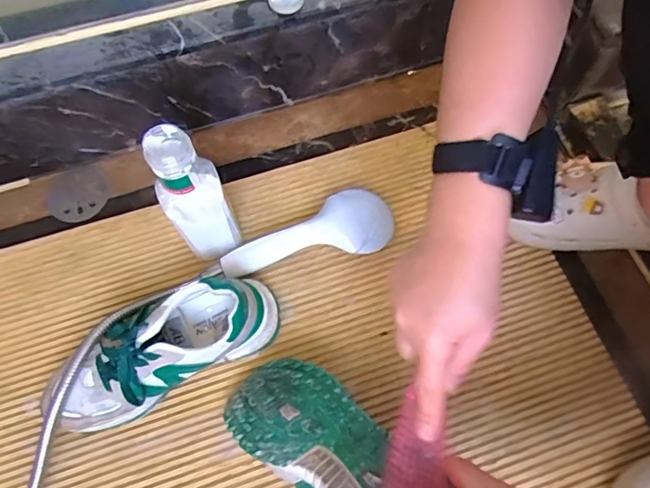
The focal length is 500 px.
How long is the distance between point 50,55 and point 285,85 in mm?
269

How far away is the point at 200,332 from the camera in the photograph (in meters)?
0.521

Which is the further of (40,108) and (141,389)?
(40,108)

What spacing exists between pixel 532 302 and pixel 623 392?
0.420 feet

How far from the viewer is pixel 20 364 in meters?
0.541

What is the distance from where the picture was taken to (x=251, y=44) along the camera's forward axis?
22.36 inches

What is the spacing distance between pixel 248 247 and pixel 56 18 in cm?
30.6

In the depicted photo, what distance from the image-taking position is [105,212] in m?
0.617

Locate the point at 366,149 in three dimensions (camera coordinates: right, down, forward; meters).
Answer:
(0.054, -0.122, 0.644)

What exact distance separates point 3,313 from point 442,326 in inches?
19.36

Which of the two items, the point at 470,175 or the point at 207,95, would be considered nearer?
the point at 470,175

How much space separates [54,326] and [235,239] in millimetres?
225

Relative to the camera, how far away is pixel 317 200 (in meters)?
0.618

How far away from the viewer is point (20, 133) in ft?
1.848

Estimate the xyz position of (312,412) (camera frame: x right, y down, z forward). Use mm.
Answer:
(-11, 153, 449)

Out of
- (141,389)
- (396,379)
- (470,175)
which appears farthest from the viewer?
(396,379)

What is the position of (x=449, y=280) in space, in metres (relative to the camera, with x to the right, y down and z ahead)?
(0.090, 0.027, 0.360)

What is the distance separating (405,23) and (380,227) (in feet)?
0.857

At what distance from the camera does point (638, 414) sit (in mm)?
518

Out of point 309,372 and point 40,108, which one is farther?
point 40,108

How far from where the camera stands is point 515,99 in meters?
0.338

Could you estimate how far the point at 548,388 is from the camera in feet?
1.742

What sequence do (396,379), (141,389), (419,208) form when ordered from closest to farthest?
(141,389) → (396,379) → (419,208)
